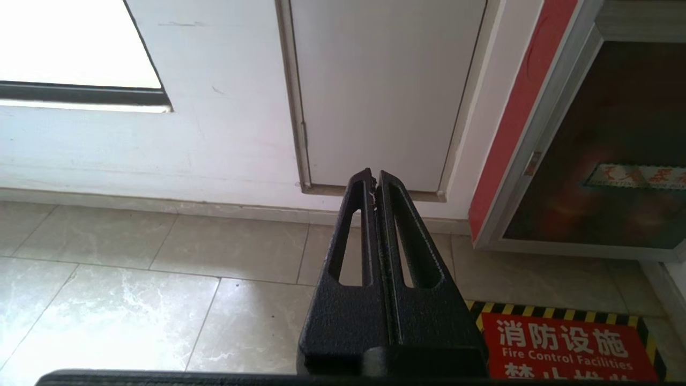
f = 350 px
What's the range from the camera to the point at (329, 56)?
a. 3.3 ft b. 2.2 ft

a

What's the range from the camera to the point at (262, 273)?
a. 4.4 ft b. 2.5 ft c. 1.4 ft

a

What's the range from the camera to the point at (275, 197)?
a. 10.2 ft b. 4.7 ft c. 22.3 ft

b

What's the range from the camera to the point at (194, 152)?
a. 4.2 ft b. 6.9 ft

a

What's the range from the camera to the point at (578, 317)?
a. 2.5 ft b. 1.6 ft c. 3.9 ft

c

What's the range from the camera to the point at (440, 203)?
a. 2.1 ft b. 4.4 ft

b

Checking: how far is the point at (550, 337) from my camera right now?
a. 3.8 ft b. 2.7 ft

a

